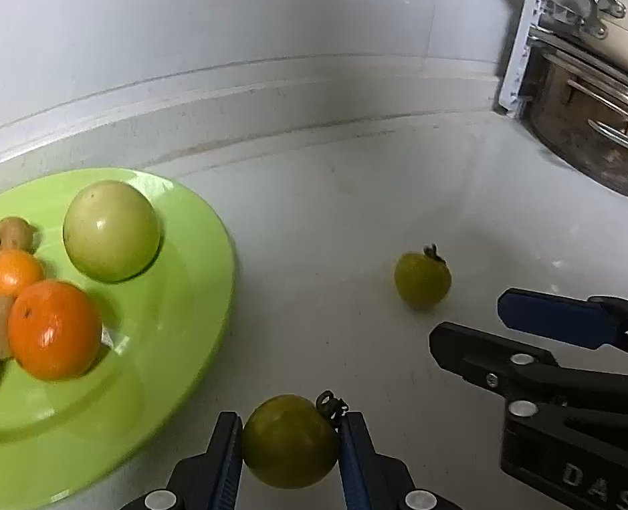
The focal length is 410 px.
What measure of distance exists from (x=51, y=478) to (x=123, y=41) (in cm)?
26.1

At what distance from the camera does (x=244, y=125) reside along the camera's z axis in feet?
1.02

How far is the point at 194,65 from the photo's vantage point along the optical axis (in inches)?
10.75

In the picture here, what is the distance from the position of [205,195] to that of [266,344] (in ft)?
0.41

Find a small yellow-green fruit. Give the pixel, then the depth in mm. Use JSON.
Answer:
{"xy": [288, 458], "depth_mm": 99}

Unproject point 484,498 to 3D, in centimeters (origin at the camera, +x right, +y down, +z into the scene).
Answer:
(6.8, 9.1, 12.9)

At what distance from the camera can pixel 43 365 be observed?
0.13 meters

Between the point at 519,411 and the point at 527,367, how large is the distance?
0.080 feet

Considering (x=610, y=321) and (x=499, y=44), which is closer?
(x=610, y=321)

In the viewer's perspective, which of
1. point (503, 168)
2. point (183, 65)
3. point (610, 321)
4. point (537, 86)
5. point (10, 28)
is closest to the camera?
point (610, 321)

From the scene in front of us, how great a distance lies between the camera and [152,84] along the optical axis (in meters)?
0.26

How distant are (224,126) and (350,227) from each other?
13.6cm

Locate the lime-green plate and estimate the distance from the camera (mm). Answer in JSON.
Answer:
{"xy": [174, 307], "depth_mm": 169}

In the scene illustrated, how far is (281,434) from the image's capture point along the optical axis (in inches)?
3.96

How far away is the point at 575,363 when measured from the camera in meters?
0.18

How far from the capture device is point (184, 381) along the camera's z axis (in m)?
0.14

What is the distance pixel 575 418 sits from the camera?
7.6cm

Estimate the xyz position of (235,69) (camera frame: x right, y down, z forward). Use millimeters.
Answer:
(-58, -146, 293)

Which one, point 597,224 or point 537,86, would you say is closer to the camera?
point 597,224
